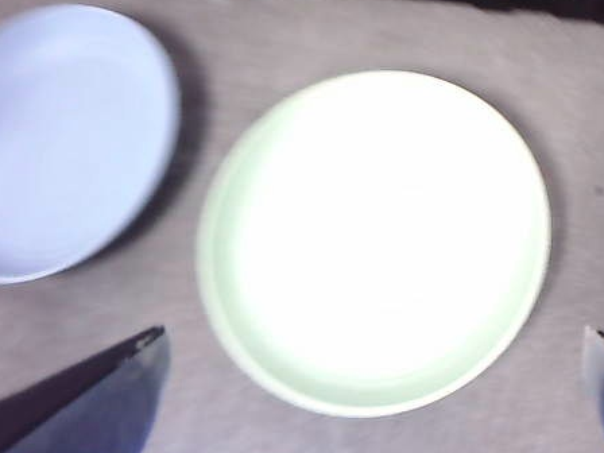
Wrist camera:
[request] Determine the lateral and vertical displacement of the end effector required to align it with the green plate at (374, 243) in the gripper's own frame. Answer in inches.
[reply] left by 0.4 inches / down by 2.7 inches
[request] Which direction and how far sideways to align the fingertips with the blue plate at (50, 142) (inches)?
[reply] left by 9.3 inches
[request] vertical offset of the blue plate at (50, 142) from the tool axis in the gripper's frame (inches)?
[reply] down by 1.1 inches
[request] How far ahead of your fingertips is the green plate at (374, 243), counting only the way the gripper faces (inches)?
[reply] about 8.7 inches
